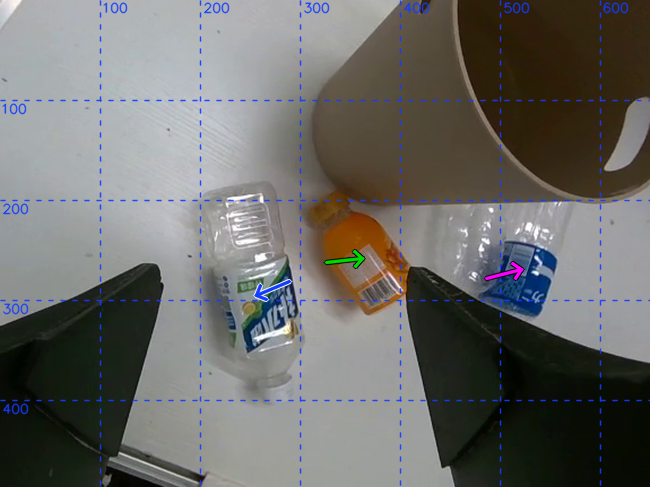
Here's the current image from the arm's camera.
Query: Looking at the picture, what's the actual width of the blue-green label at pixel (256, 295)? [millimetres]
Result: 60
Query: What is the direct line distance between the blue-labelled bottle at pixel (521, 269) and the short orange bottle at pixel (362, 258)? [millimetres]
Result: 198
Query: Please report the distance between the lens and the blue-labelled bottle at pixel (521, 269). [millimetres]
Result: 480
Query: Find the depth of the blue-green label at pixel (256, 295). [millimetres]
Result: 370
